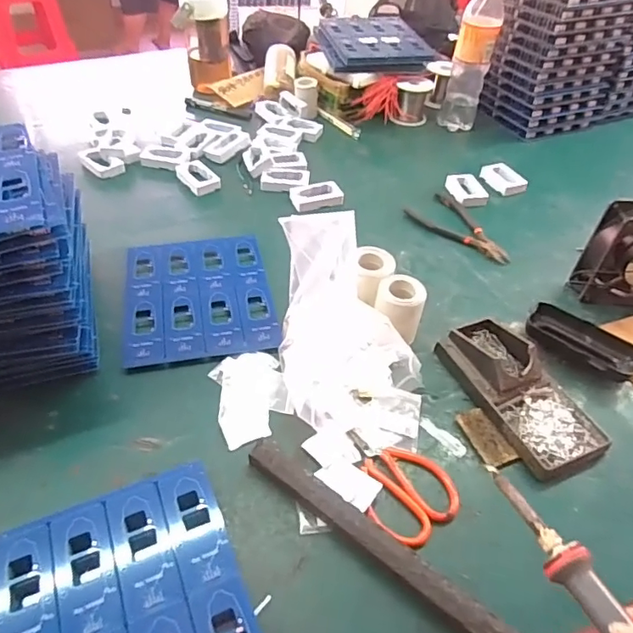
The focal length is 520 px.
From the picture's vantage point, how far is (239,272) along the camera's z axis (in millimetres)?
613

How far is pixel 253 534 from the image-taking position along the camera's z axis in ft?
1.368

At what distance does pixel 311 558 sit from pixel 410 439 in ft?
0.447

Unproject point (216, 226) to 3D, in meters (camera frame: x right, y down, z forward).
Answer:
(-0.134, -0.120, 0.686)

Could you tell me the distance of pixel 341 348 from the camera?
534 mm

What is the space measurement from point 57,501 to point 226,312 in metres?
0.240

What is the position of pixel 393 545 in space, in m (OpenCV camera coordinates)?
(0.057, 0.171, 0.403)

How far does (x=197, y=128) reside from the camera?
841 mm

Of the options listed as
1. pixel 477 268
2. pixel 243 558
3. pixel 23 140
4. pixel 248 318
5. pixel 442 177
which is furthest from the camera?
pixel 442 177

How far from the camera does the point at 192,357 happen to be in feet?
1.737

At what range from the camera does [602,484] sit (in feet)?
1.558

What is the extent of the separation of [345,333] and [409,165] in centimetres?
40.6

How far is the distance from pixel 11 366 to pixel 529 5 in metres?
0.891

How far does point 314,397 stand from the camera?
49.8 centimetres

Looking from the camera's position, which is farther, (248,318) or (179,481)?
(248,318)

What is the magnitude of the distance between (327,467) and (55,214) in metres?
0.309

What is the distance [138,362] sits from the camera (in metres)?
0.516

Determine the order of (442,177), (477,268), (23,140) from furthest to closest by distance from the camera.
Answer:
(442,177), (477,268), (23,140)

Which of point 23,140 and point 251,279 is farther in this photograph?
point 251,279

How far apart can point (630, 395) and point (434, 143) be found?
0.519 m

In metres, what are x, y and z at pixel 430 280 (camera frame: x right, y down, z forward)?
(0.136, -0.044, 0.631)

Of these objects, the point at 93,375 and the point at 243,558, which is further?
the point at 93,375

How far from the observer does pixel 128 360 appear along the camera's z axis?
0.516m
